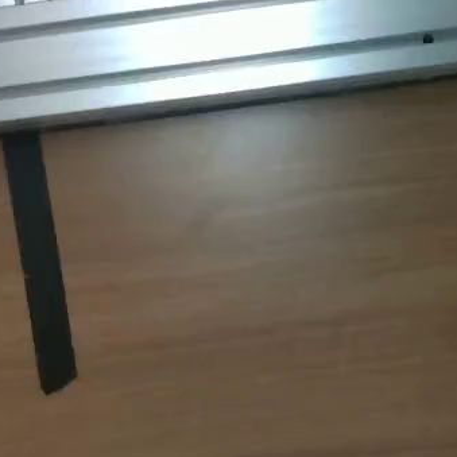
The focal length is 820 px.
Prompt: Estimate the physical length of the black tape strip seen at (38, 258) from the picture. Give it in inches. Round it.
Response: 6 inches.

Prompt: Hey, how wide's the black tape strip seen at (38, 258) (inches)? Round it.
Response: 1 inch.

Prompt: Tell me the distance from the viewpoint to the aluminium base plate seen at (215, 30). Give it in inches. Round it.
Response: 18 inches.

